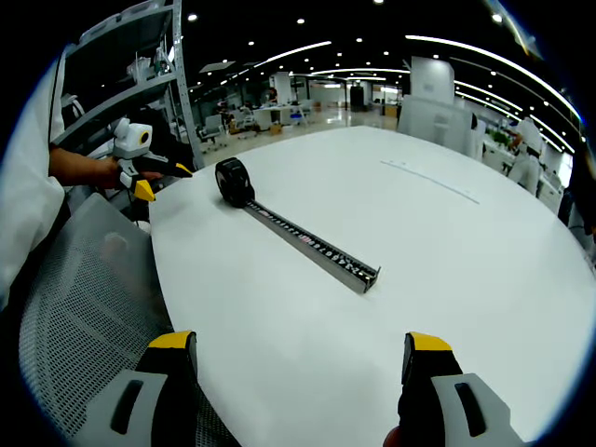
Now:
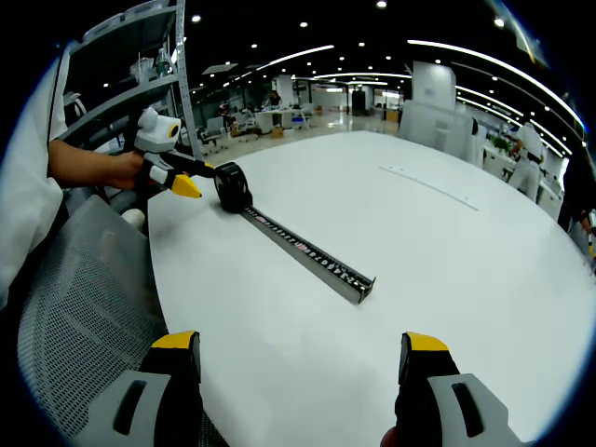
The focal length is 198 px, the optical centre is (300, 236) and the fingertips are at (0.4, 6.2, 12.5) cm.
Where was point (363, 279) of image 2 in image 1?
[368, 269]
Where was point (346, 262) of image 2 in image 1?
[351, 253]
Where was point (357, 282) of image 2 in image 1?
[361, 272]
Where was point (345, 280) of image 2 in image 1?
[349, 271]
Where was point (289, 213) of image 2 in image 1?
[291, 207]
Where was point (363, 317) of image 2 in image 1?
[368, 308]
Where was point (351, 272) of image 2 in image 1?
[356, 263]
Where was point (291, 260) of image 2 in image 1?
[295, 252]
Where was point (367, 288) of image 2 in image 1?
[372, 277]
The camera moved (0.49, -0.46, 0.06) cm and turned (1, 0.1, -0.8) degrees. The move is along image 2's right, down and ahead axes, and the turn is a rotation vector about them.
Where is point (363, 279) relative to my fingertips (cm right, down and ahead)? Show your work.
In image 1: (368, 269)
Lens distortion: small
With the camera's turn undone = (368, 269) rotated by (-1, -0.1, 0.8) degrees = (367, 273)
Parallax in y = 273 - 279 = -6 px, too small to triangulate
Depth by eye ≈ 19.5 cm
Right of the camera ≈ 6.5 cm
Down from the camera ≈ 4.4 cm
Offset = (right, down, depth) - fingertips = (6.5, 4.4, 19.5) - (0.4, 6.2, 12.5) = (6.1, -1.8, 7.0) cm
Is that point where the fingertips would close? no
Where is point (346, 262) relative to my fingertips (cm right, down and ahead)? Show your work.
In image 1: (351, 253)
Lens distortion: small
With the camera's turn undone = (351, 253) rotated by (-1, -0.1, 0.8) degrees = (350, 257)
Parallax in y = 257 - 262 = -5 px, too small to triangulate
Depth by eye ≈ 23.0 cm
Right of the camera ≈ 5.5 cm
Down from the camera ≈ 3.0 cm
Offset = (right, down, depth) - fingertips = (5.5, 3.0, 23.0) - (0.4, 6.2, 12.5) = (5.1, -3.2, 10.5) cm
Is that point where the fingertips would close? no
